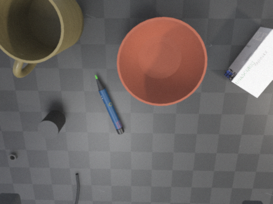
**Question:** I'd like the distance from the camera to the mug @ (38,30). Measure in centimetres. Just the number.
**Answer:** 37.0

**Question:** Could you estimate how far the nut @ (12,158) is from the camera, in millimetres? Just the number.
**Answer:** 454

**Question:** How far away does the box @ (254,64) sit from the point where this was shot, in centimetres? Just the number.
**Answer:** 34.5

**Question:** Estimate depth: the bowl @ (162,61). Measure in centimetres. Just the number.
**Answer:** 38.2

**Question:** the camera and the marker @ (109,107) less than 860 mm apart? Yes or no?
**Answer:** Yes.

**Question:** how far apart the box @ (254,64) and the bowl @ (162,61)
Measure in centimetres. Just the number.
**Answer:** 12.9

